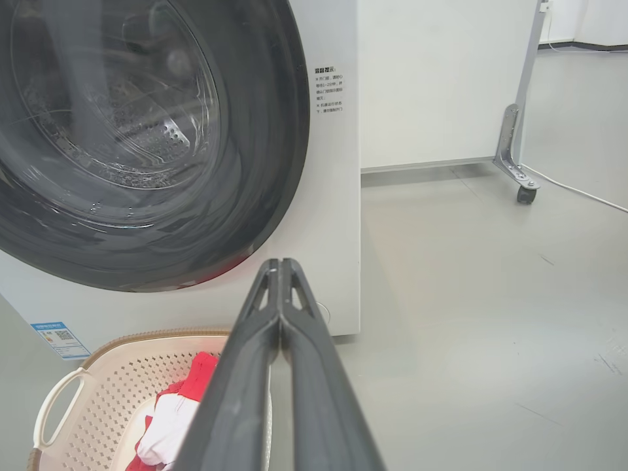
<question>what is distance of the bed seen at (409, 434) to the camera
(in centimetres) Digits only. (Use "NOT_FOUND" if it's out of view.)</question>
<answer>NOT_FOUND</answer>
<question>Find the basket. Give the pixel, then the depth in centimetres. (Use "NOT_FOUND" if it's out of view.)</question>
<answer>(101, 405), 44.6 cm</answer>
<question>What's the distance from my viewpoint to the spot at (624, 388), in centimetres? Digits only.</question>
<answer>49.4</answer>
